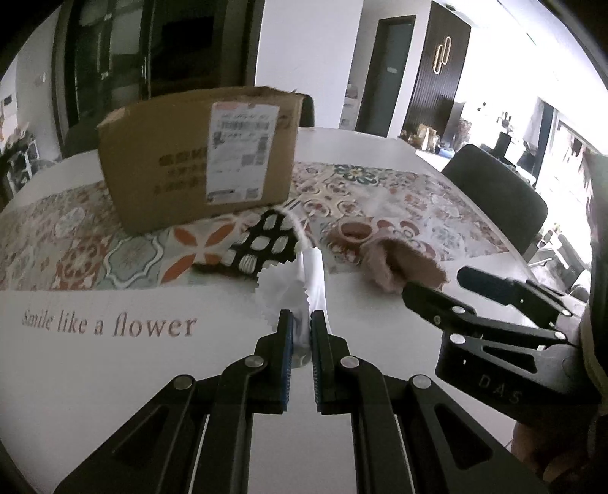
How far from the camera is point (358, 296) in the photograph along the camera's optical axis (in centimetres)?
23.3

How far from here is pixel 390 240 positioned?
0.21 meters

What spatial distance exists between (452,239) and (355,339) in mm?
274

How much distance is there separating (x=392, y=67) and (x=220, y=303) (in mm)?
3525

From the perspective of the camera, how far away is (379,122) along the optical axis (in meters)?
2.81

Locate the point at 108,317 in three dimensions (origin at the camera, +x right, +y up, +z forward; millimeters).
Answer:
(-194, -59, 170)

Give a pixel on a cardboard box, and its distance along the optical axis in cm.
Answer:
[198, 159], 22.4 cm

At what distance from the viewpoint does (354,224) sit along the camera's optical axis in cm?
29.2

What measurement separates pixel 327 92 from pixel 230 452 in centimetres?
167.1

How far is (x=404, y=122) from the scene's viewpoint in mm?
2199

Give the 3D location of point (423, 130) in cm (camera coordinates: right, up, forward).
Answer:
(133.7, 140.5, 201.9)

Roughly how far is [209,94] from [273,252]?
283 mm

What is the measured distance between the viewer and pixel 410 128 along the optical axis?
7.365 feet

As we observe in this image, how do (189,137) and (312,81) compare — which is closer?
(189,137)

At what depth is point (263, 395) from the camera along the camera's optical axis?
0.214ft

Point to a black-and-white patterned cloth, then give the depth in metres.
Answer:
(262,241), 0.222 metres

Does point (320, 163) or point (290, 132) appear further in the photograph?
point (320, 163)

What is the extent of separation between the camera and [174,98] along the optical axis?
0.25 m

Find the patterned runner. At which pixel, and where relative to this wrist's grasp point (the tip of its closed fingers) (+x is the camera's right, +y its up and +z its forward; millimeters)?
(380, 197), offset (141, 143, 258)

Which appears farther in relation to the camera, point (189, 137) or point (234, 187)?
point (234, 187)

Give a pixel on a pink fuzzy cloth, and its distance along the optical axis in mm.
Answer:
(399, 266), 230 mm
